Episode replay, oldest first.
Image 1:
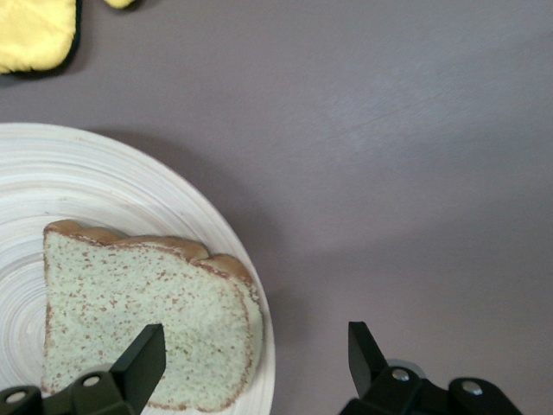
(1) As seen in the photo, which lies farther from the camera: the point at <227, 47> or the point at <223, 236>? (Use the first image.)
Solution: point at <227, 47>
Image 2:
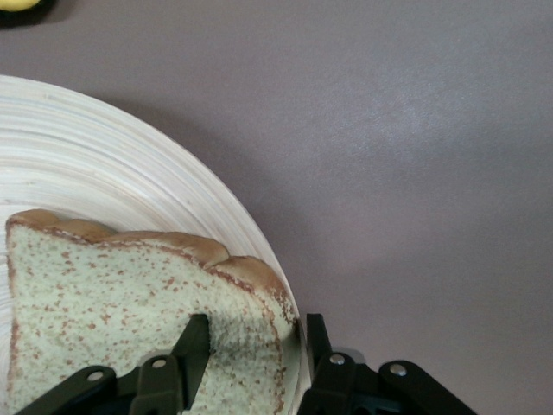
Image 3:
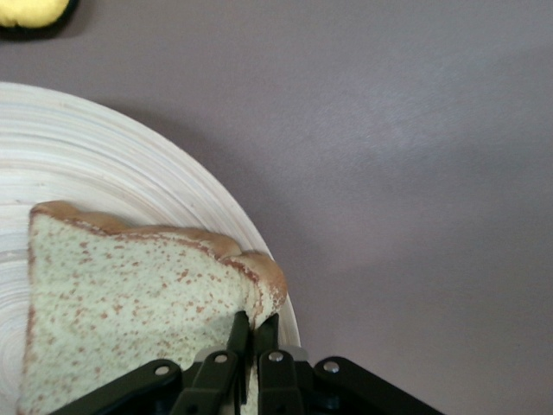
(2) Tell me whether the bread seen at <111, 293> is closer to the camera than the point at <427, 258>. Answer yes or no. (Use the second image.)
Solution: yes
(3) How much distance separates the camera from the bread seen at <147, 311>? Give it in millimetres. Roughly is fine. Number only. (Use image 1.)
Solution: 194
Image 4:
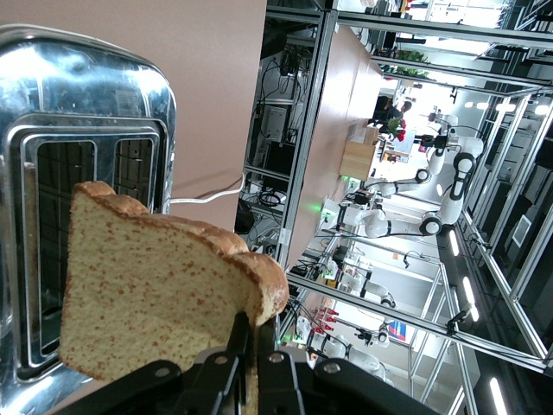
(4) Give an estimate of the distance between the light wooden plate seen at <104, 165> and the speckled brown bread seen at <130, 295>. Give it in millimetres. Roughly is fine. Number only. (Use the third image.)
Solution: 63
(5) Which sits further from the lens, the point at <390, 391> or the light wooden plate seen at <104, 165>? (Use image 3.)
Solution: light wooden plate seen at <104, 165>
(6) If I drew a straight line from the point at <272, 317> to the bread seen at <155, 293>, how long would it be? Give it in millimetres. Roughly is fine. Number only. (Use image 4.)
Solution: 61
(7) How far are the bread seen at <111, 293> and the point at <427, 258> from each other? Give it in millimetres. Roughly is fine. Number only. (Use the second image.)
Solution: 174
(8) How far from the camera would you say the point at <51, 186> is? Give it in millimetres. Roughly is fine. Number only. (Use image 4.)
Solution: 207
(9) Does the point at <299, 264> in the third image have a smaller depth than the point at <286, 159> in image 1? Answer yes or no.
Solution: yes
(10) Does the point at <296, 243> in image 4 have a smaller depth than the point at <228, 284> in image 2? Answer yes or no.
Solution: no
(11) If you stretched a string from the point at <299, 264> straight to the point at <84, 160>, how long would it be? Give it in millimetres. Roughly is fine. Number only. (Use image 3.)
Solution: 131
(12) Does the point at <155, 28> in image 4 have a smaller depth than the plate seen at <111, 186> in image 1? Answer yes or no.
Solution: no
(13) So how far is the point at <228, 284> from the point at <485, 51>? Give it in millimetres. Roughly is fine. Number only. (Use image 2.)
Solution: 198
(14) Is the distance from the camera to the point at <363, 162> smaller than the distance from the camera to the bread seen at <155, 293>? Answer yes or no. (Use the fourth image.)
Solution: no
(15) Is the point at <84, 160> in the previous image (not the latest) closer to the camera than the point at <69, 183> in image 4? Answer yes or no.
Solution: yes
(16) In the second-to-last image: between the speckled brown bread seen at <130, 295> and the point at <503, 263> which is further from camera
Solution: point at <503, 263>
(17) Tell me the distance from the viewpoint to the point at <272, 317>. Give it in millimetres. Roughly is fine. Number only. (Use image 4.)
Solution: 148
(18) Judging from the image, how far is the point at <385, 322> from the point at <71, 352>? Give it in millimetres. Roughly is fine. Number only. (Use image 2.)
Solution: 170
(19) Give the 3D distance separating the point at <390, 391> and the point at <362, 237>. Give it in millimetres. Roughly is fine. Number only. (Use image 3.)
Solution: 122
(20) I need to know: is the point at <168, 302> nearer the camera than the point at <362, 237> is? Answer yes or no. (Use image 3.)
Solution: yes
